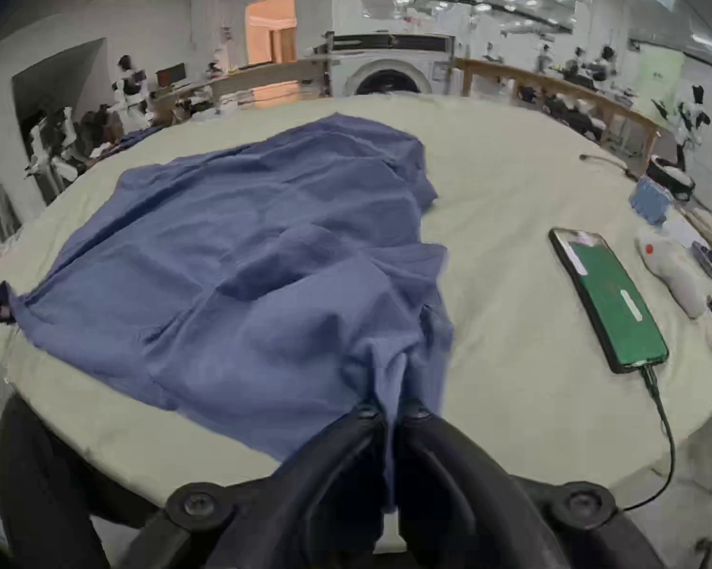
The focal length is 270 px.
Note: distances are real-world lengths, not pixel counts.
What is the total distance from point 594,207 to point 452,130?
0.319 meters

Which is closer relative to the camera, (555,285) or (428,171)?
(555,285)

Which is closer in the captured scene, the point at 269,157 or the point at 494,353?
the point at 494,353

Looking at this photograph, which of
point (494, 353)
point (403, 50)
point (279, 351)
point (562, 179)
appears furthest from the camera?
point (403, 50)

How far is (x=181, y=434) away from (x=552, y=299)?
0.284 metres

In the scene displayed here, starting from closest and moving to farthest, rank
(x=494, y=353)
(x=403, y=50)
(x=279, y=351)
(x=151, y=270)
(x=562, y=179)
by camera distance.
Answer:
(x=494, y=353) < (x=279, y=351) < (x=151, y=270) < (x=562, y=179) < (x=403, y=50)

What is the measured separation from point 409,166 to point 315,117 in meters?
0.429

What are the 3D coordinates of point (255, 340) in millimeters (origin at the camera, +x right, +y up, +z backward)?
(-74, -41, -188)

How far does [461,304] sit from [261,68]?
1.633 m

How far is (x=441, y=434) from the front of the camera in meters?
0.111

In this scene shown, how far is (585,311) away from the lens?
6.45 inches

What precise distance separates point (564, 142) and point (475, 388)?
712 millimetres

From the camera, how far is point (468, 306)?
0.180 m

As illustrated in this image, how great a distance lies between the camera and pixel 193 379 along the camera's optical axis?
0.598ft

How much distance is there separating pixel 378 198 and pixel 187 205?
25.0 centimetres

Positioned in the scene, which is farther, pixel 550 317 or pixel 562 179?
pixel 562 179

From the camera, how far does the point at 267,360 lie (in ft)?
0.599

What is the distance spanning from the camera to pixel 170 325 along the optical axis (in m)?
0.171

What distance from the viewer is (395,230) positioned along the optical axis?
221 mm

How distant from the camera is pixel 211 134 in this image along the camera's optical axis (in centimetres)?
61.4

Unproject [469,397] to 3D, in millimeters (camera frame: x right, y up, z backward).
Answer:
(64, -66, -138)

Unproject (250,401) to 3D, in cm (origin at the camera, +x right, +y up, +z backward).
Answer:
(-7.6, -8.2, -17.2)

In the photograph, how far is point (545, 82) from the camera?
89.5 cm
